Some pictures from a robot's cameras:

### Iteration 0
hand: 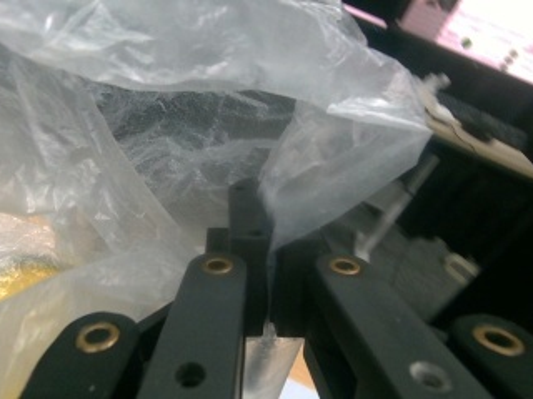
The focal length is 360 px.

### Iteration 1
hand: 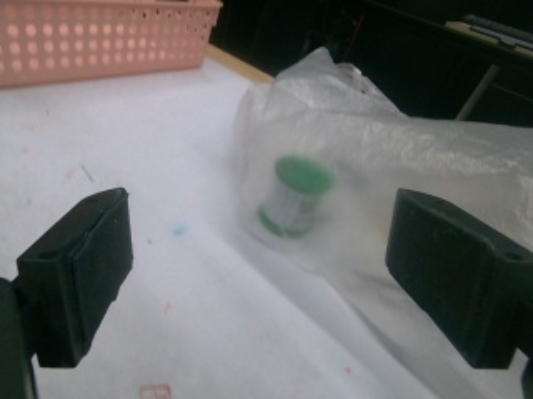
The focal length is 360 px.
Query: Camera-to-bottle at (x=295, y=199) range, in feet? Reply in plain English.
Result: Around 0.8 ft.
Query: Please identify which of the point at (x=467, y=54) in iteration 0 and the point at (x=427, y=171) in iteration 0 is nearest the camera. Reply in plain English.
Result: It looks like the point at (x=467, y=54) in iteration 0 is nearer.
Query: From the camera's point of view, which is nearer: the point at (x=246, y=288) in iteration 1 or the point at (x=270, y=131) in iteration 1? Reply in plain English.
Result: the point at (x=246, y=288) in iteration 1
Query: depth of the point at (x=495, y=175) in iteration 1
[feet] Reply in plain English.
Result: Roughly 0.6 ft.
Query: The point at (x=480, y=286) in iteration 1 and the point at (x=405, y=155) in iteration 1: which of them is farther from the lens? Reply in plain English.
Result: It's the point at (x=405, y=155) in iteration 1.
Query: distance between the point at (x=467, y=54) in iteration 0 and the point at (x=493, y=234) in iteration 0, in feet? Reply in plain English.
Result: It's about 2.3 ft.
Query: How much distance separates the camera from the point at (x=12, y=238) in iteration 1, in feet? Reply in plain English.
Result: Estimated at 0.6 ft.
